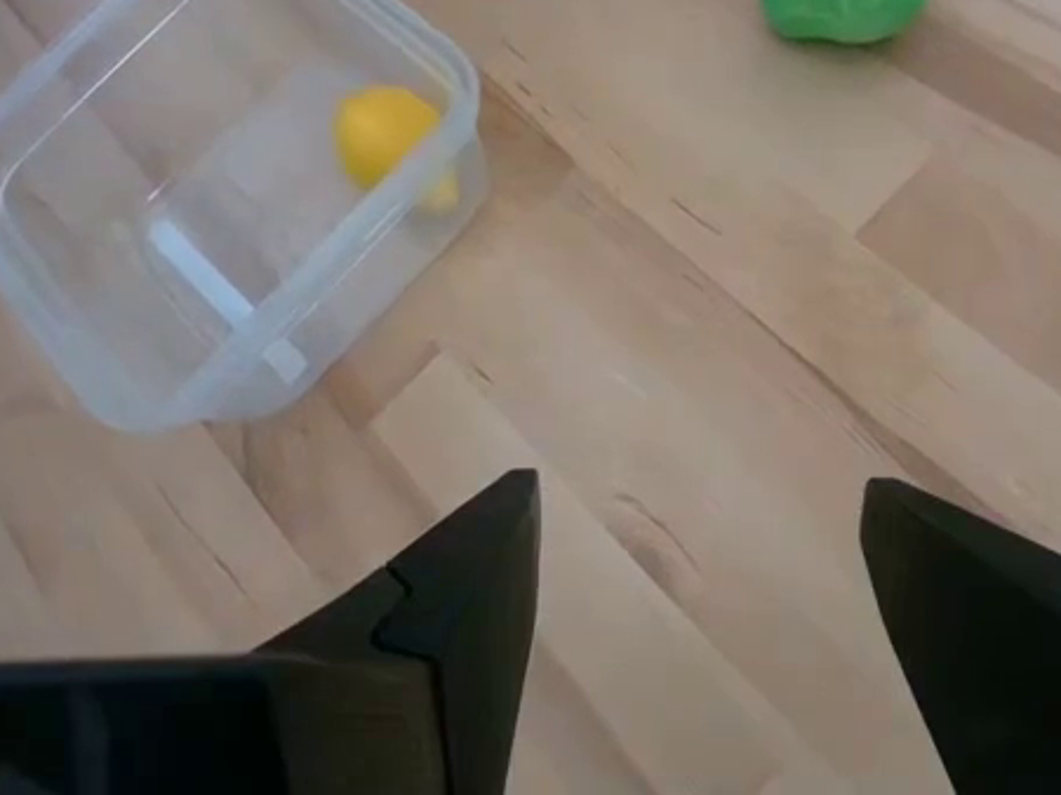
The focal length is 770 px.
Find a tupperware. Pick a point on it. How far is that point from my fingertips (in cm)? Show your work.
Where the fingertips would meet: at (698, 510), depth ≈ 10.9 cm
Tupperware: at (41, 257), depth ≈ 29.6 cm
Ahead = object depth − fingertip depth = 29.6 − 10.9 = 18.7 cm
Right of the fingertips ≈ -23.8 cm
Down from the fingertips ≈ -6.6 cm
Straight-line distance = √(ahead² + right² + down²) = √(18.7² + (-23.8)² + (-6.6)²) = 31.0 cm
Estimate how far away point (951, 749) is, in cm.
8.7
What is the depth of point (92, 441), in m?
0.326
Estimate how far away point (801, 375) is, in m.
0.273
